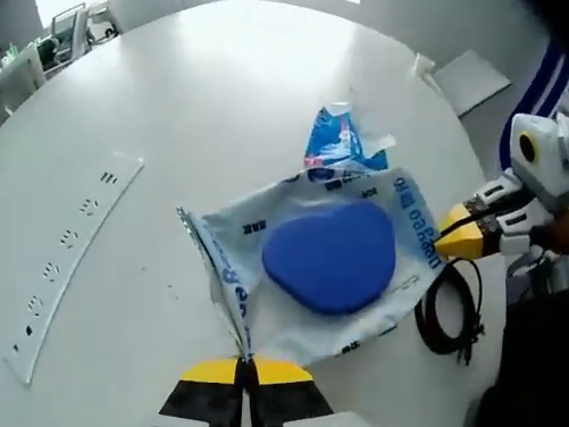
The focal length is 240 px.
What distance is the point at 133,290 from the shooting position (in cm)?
18.2

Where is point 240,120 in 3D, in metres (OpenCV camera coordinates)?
(-0.057, -0.127, 0.307)

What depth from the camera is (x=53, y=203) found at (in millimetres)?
212

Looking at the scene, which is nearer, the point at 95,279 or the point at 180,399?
the point at 180,399

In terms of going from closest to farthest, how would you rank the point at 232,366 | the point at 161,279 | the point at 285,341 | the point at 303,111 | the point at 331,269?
the point at 232,366, the point at 285,341, the point at 331,269, the point at 161,279, the point at 303,111

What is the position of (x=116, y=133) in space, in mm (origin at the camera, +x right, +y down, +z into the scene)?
(-242, -129, 280)

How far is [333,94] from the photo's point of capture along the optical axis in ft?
1.230

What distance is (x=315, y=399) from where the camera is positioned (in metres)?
0.064

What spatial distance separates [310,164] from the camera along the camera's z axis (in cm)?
26.2

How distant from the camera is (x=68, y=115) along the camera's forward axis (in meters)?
0.309

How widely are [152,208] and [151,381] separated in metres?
0.172

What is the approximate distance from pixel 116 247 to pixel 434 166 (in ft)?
1.453

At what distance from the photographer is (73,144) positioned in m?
0.266

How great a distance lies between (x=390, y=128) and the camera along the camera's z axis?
35.1cm

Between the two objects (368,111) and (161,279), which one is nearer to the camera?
(161,279)

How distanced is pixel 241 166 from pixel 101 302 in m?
0.208

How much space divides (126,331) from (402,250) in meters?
0.249

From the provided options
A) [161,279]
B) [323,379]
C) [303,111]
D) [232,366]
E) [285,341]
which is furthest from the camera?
[303,111]

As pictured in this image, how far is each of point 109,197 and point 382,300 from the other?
0.293 metres

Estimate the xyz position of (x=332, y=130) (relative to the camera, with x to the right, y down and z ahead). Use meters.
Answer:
(0.060, -0.104, 0.284)

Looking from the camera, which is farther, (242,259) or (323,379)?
(323,379)

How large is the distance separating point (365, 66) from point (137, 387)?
709 millimetres

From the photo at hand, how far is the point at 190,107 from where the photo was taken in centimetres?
31.7
